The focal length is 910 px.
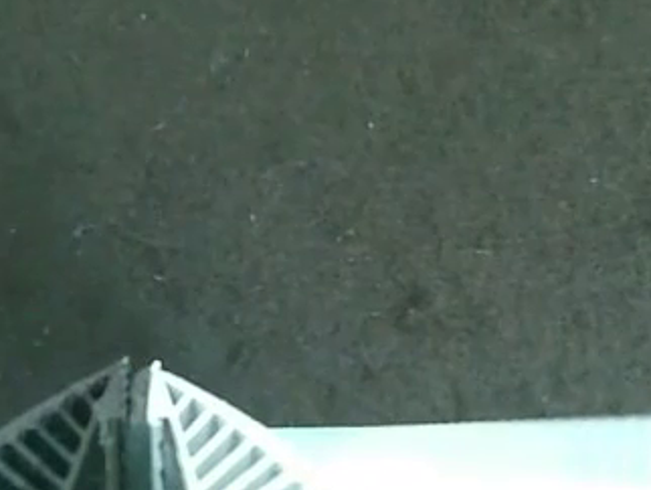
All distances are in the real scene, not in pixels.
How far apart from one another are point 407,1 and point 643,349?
3.61 inches

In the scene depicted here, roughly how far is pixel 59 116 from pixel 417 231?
0.083 meters

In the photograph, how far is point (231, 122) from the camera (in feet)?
0.659

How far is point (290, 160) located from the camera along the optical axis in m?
0.202

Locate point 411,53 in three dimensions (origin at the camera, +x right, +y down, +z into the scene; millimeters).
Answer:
(19, -42, 207)

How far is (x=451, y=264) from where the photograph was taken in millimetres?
205

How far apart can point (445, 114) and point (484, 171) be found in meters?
0.015

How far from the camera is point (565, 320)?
206 mm

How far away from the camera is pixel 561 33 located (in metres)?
0.211

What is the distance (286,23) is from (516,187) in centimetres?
6.2

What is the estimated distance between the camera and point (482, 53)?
0.209 metres

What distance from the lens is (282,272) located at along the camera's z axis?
0.200 m

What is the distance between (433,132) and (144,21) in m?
0.069

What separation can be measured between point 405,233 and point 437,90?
0.033 m

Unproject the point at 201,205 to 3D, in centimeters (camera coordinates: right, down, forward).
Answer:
(-2.7, -0.9, 19.9)

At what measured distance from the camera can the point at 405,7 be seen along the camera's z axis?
207 mm

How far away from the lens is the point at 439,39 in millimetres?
208

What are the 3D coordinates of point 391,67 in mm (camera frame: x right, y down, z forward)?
(14, -39, 206)
